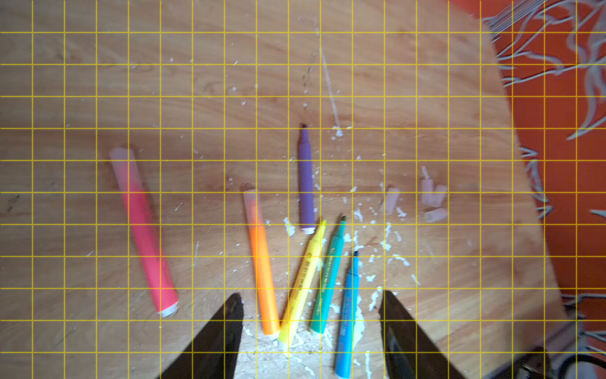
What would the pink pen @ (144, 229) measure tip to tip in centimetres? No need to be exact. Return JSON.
{"answer_cm": 13}
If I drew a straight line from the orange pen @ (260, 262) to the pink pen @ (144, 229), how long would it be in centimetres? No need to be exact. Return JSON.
{"answer_cm": 10}
